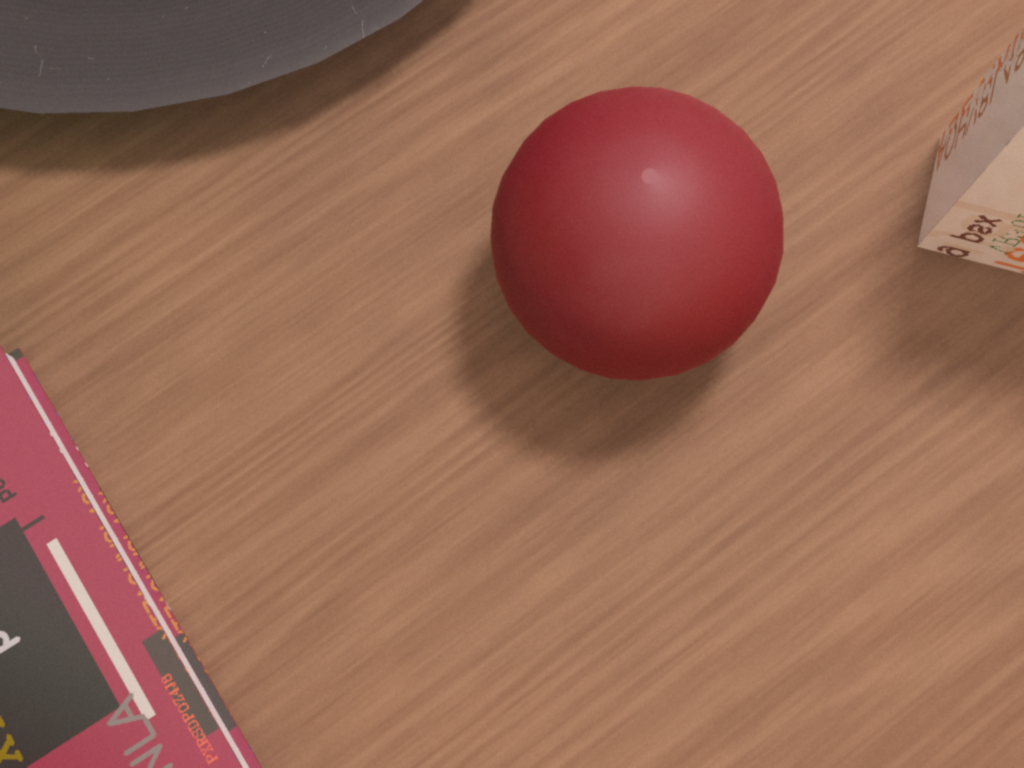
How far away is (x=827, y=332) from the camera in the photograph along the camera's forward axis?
266 millimetres

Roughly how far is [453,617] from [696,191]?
0.327 ft

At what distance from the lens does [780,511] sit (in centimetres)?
25.7

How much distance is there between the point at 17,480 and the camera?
9.58 inches

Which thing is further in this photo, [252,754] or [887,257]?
[887,257]

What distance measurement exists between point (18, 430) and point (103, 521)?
2.5cm

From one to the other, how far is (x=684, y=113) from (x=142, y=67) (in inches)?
4.69

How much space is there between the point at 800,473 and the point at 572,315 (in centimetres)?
6.8

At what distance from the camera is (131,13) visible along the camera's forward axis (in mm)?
273

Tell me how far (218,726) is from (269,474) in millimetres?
53

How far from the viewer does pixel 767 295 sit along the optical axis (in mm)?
233

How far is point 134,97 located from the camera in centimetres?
25.9

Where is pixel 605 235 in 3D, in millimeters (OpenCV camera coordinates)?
(16, -26, 214)

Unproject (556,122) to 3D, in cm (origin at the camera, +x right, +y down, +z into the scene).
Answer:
(0.8, -4.8, 22.8)

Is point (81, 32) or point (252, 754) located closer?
point (252, 754)

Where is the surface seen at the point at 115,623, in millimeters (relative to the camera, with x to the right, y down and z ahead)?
(-76, 46, 237)

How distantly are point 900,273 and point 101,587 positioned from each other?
0.178 m

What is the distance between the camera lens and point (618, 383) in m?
0.264

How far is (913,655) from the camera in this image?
0.818 feet

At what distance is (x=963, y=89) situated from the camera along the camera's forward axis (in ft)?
0.917
